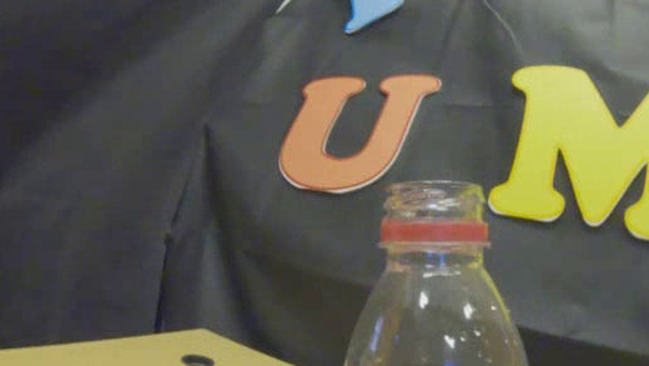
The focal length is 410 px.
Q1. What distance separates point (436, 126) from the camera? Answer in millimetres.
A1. 703 millimetres

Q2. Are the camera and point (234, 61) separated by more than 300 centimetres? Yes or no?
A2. No

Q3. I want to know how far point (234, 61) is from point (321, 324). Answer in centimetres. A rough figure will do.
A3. 88 centimetres

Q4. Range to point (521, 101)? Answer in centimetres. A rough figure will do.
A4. 62 centimetres

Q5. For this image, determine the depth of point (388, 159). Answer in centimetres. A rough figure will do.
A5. 73 centimetres

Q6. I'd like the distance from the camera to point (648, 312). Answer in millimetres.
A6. 374 millimetres

